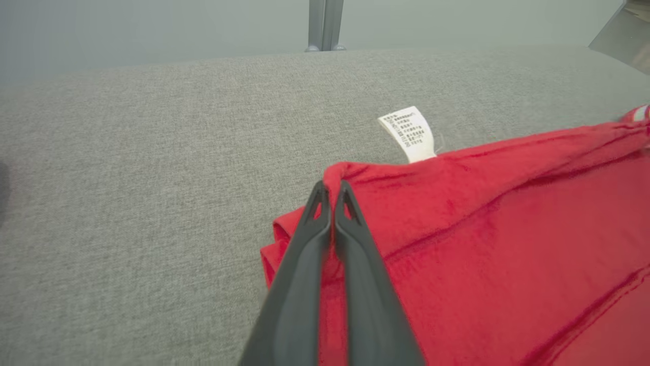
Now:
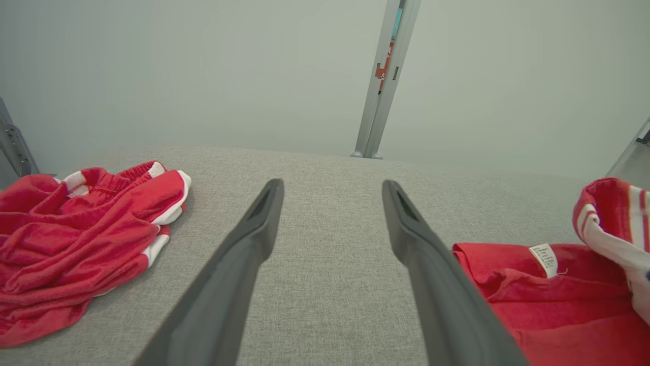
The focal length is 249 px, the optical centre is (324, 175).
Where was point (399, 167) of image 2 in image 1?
[374, 58]
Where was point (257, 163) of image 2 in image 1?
[136, 89]
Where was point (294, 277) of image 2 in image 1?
[208, 324]
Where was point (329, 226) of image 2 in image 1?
[270, 190]
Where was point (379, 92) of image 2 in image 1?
out of view
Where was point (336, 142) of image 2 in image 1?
[281, 36]
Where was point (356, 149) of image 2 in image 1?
[310, 43]
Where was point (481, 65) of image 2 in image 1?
out of view
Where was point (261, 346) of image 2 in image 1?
out of view
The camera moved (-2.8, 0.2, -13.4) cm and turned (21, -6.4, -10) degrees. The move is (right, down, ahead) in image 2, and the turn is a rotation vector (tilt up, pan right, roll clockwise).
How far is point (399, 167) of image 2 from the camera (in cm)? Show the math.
Same point in image 1: (374, 58)
Lens distortion: small
Without the rotation = (374, 58) rotated by (-21, 6.4, 10) degrees = (409, 166)
Disparity in x = 409 - 399 = 10 px
Pixels from centre = 409 - 324 = 85 px
Depth = (focal length · move right - pixels from centre · move ahead) / disparity = (249 · (-2.8) - 85 · (-13.4)) / 10 = (-697.2 - (-1139)) / 10 = 441.8 / 10 = 44.2 cm
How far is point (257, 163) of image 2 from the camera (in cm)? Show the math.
Same point in image 1: (136, 89)
Lens distortion: small
Without the rotation = (136, 89) rotated by (-21, 6.4, 10) degrees = (195, 161)
Disparity in x = 195 - 257 = -62 px
Pixels from centre = 195 - 324 = -129 px
Depth = (focal length · move right - pixels from centre · move ahead) / disparity = (249 · (-2.8) - (-129) · (-13.4)) / (-62) = (-697.2 - 1728.6) / (-62) = -2425.8 / (-62) = 39.1 cm
